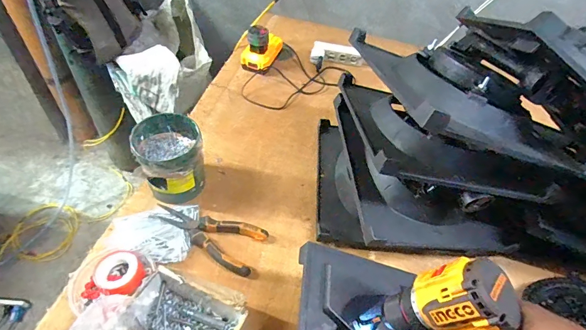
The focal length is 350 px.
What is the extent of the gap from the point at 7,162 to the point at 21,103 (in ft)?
1.029

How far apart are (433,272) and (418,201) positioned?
21.4 cm

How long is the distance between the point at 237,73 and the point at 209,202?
0.403 m

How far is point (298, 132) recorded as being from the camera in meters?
0.799

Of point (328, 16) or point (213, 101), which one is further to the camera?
point (328, 16)

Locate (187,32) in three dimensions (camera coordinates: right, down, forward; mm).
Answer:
(-354, -447, 1188)

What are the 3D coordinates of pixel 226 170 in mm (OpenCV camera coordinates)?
(-132, 11, 705)

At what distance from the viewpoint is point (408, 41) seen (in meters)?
1.073

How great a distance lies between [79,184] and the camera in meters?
1.593

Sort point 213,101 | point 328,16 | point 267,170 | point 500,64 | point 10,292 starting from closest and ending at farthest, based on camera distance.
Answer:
point 500,64, point 267,170, point 213,101, point 328,16, point 10,292

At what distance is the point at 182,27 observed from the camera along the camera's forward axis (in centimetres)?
117.7

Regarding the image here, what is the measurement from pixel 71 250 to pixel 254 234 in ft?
3.933

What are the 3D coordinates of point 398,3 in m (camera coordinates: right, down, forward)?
(0.302, -0.462, 1.009)

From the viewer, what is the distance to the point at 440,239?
1.900 feet

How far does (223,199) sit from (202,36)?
72.7cm

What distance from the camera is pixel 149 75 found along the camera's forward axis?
1026 mm

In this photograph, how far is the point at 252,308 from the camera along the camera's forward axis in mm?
541

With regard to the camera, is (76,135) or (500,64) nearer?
(500,64)

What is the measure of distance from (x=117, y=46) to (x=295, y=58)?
56.1cm

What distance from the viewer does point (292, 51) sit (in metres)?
0.982

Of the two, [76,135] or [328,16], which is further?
[76,135]

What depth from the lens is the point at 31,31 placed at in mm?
1282

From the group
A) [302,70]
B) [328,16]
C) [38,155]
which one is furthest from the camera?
[38,155]
